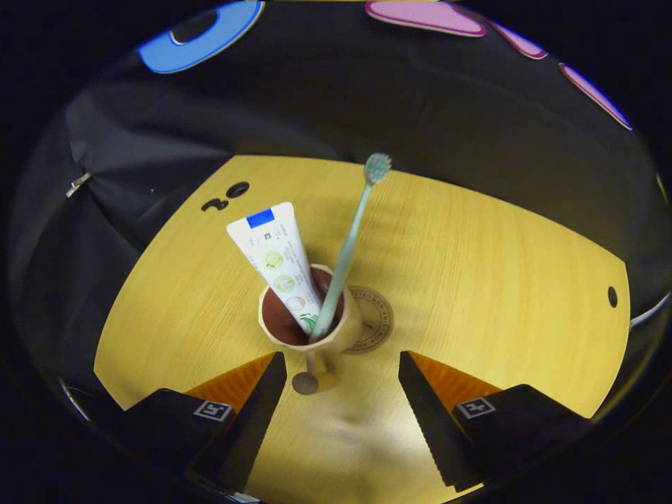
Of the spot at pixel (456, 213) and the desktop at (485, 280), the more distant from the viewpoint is the spot at pixel (456, 213).
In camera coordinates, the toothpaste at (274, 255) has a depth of 0.156 m.
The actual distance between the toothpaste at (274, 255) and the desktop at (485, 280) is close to 0.285 m.
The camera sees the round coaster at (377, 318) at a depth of 0.265 m.
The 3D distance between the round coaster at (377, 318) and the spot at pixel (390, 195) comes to 0.248 m.
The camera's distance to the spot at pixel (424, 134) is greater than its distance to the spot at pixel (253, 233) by 0.118 m.
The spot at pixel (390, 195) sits 0.389 m from the camera.
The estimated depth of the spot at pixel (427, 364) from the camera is 0.113 m.
